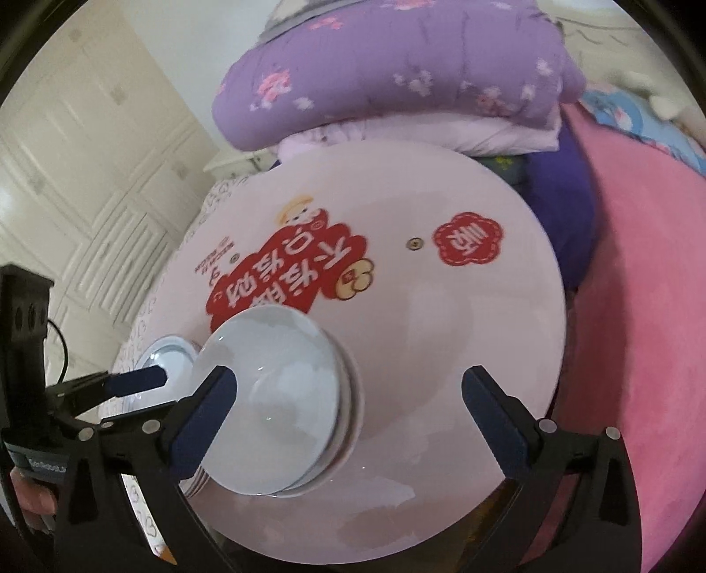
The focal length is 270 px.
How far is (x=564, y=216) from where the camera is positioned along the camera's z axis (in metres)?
0.41

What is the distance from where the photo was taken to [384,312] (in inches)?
9.93

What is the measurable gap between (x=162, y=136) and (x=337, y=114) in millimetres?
1679

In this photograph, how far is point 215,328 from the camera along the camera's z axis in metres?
0.33

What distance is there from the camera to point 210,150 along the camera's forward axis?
5.775 feet

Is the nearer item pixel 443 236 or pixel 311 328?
pixel 311 328

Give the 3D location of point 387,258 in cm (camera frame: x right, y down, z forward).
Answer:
(4.2, -3.4, 28.2)

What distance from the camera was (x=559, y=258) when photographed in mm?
477

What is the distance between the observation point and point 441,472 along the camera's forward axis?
0.530ft

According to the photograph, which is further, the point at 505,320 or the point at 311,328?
the point at 505,320

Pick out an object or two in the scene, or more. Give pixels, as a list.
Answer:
- bowls [274, 397]
- pink blanket [640, 309]

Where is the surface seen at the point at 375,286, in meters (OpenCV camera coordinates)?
(0.028, -0.004, 0.270)

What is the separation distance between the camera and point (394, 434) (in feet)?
0.63

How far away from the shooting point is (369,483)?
0.577 feet

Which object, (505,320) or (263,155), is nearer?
(505,320)

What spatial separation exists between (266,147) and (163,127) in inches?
54.85

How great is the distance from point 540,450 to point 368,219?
303mm

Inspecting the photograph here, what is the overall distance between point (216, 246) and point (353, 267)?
273 mm
